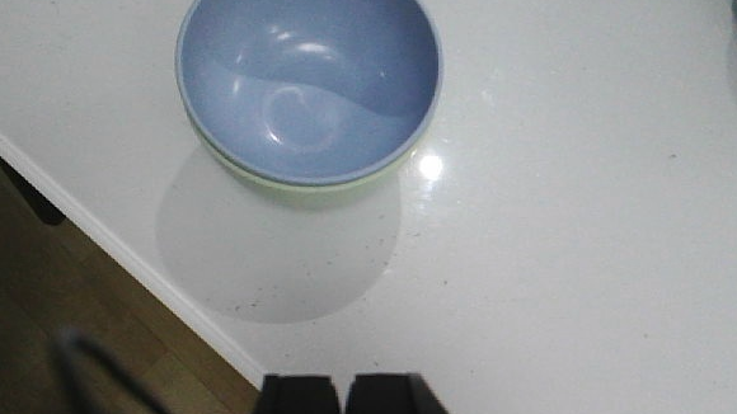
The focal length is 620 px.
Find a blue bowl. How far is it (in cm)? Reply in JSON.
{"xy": [308, 61], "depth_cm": 37.6}
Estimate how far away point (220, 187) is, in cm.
37.1
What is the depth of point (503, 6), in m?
0.434
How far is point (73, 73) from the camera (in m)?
0.401
